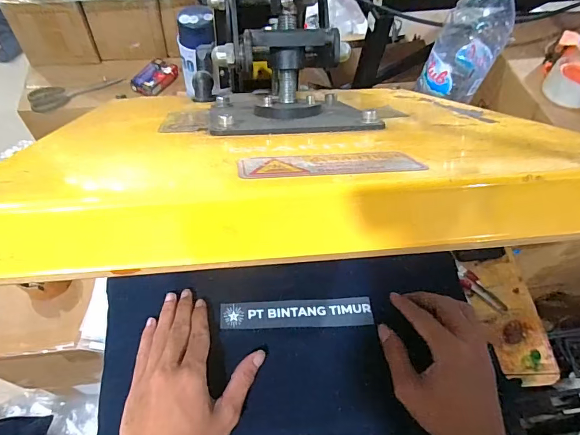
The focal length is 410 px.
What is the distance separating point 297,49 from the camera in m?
0.33

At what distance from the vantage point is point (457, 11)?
53.9 cm

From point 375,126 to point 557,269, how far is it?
37.72 inches

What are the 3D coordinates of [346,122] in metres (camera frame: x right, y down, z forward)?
(0.043, -0.074, 0.320)

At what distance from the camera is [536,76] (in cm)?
75.1

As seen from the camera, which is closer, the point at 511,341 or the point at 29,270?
the point at 29,270

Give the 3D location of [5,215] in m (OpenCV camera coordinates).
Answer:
(-0.126, -0.001, 0.173)

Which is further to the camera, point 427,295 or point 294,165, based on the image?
point 427,295

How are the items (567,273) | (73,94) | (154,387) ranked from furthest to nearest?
1. (567,273)
2. (73,94)
3. (154,387)

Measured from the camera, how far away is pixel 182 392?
1.131 ft

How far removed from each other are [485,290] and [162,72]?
2.399 ft

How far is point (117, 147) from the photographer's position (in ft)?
0.86

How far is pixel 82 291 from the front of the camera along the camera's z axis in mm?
671

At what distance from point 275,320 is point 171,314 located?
0.11 m

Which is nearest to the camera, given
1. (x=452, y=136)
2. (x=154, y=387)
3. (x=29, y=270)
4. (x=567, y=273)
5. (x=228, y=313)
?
(x=29, y=270)

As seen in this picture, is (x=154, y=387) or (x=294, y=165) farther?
(x=154, y=387)

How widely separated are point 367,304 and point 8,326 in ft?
1.83

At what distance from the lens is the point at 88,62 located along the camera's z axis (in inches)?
34.19

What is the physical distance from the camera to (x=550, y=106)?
716 millimetres

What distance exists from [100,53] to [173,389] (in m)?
0.79

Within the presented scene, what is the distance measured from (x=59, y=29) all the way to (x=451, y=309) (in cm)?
87.9

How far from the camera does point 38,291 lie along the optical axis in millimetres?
640

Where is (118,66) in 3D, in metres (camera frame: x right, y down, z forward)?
(-0.389, -0.340, 0.892)
